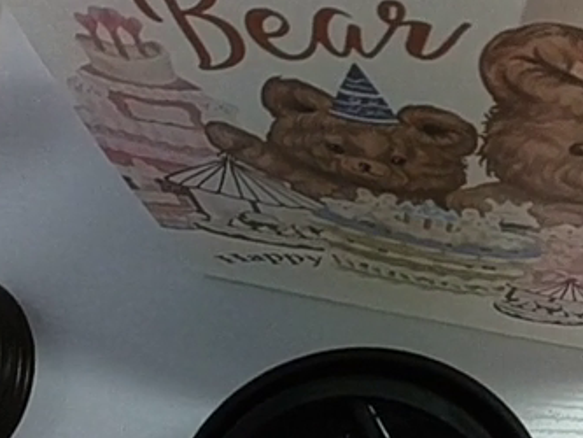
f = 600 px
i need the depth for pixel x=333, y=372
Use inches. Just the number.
5
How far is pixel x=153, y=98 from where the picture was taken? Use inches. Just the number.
5
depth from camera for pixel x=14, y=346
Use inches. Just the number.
9
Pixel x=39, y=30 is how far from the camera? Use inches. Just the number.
5
